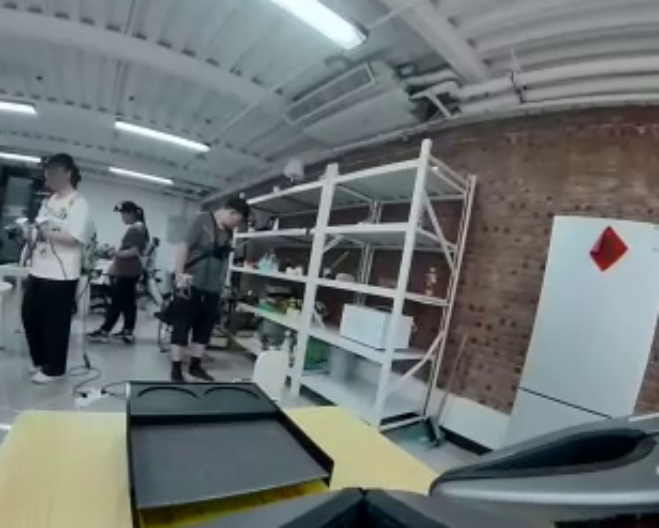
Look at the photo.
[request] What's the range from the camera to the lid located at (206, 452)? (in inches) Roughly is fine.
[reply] 26
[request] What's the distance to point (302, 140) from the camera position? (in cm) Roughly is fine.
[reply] 954
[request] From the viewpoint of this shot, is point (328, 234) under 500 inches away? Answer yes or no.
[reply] Yes
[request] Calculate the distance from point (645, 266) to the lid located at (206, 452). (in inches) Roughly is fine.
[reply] 136
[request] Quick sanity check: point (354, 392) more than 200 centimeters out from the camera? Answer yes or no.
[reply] Yes
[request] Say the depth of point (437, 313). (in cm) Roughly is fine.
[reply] 523
